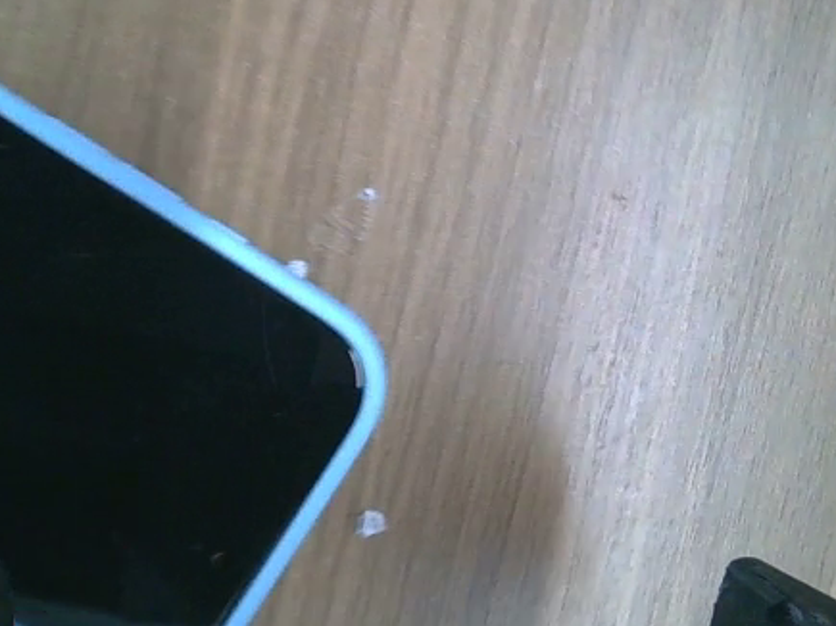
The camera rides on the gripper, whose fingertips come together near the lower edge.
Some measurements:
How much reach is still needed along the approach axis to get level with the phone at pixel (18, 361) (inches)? 1.5 inches in the pointing direction.
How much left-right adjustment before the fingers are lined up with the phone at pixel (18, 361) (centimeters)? 5.5 centimeters left.
